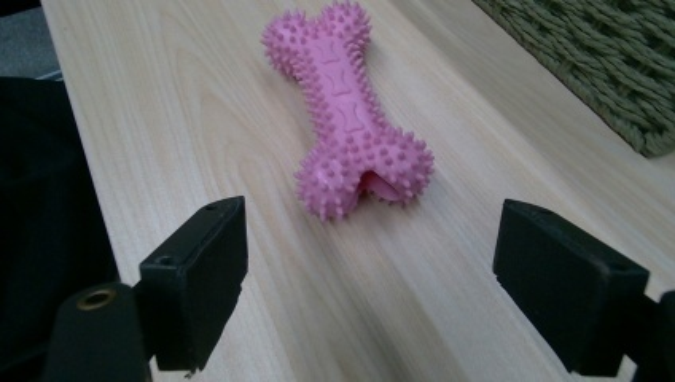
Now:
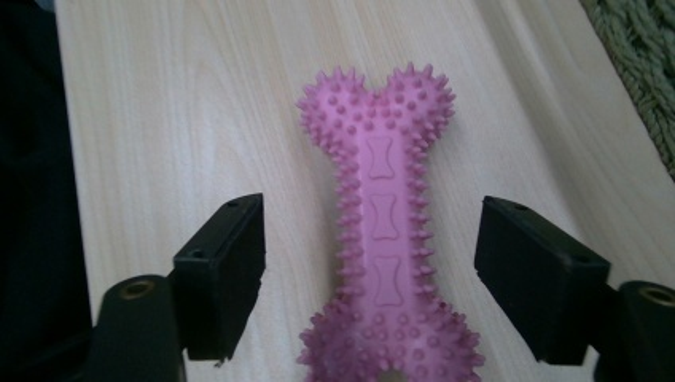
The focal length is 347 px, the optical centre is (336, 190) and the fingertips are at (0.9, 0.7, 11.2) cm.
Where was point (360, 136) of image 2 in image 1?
[309, 42]
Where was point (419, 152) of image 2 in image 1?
[353, 45]
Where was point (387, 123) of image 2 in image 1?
[327, 33]
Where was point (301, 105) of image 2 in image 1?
[264, 38]
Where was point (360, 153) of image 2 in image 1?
[312, 52]
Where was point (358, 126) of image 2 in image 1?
[307, 37]
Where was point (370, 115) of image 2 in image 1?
[314, 30]
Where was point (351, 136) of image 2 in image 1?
[303, 44]
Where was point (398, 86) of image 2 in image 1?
[329, 11]
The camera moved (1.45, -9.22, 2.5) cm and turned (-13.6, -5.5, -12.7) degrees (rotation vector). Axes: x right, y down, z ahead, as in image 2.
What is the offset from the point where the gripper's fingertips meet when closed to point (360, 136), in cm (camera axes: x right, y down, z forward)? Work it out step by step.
Same point in image 1: (309, 42)
Lens distortion: small
Without the rotation = (309, 42) rotated by (13.6, 5.5, 12.7) degrees = (389, -67)
Disparity in y = -67 − 136 = -203 px
Pixels from centre = -67 − 190 = -257 px
Depth = (focal length × move down − pixels from centre × move ahead) / disparity = (347 × (-9.22) − (-257) × 2.5) / (-203) = (-3199.34 − (-642.5)) / (-203) = -2556.84 / (-203) = 12.6 cm
Right of the camera = (x − centre x) × depth / focal length = (360 − 336) × 12.6 / 347 = 0.9 cm
Down from the camera = (y − centre y) × depth / focal length = (136 − 190) × 12.6 / 347 = -2.0 cm
Offset = (right, down, depth) − fingertips = (0.9, -2.0, 12.6) − (0.9, 0.7, 11.2) = (0.0, -2.7, 1.4) cm
Would closing now pinch that exact spot? no
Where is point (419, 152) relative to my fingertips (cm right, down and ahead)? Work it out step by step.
Same point in image 1: (353, 45)
Lens distortion: small
Without the rotation = (353, 45) rotated by (13.6, 5.5, 12.7) degrees = (438, -54)
Disparity in y = -54 − 152 = -206 px
Pixels from centre = -54 − 190 = -244 px
Depth = (focal length × move down − pixels from centre × move ahead) / disparity = (347 × (-9.22) − (-244) × 2.5) / (-206) = (-3199.34 − (-610)) / (-206) = -2589.34 / (-206) = 12.6 cm
Right of the camera = (x − centre x) × depth / focal length = (419 − 336) × 12.6 / 347 = 3.0 cm
Down from the camera = (y − centre y) × depth / focal length = (152 − 190) × 12.6 / 347 = -1.4 cm
Offset = (right, down, depth) − fingertips = (3.0, -1.4, 12.6) − (0.9, 0.7, 11.2) = (2.1, -2.1, 1.4) cm
Would closing now pinch that exact spot? no
